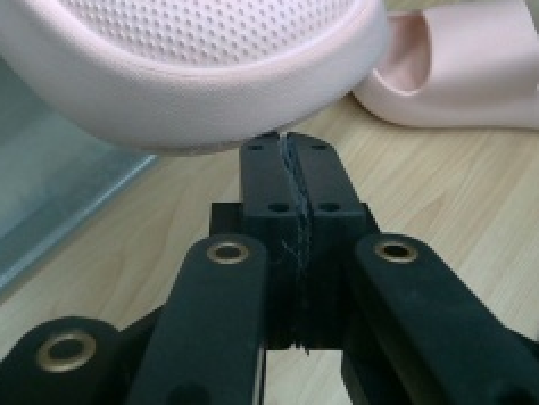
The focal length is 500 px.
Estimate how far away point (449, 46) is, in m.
0.36
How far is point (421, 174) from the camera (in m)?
0.38
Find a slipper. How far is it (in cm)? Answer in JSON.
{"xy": [469, 71], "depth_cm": 35.7}
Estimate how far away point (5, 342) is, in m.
0.28
